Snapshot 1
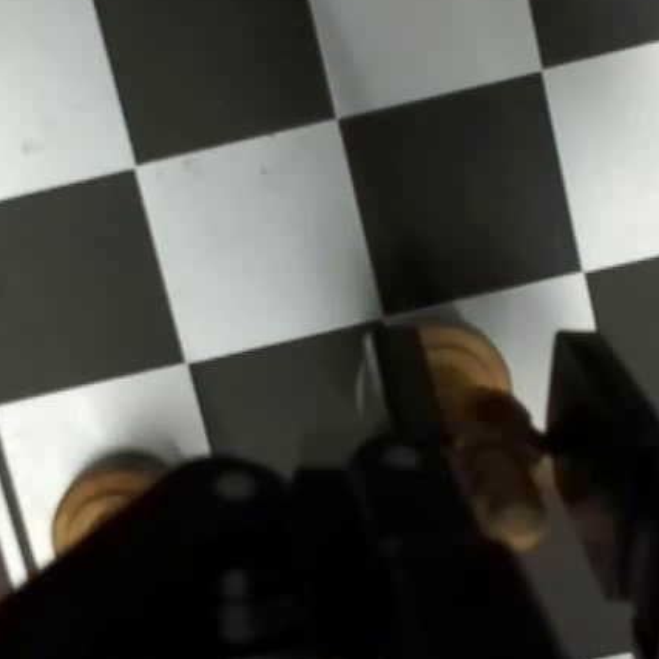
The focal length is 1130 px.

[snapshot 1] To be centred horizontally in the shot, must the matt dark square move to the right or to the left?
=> left
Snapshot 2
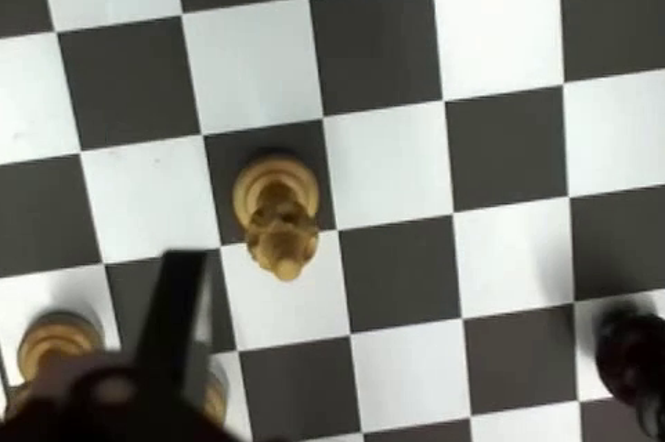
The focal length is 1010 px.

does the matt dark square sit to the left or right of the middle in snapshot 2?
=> left
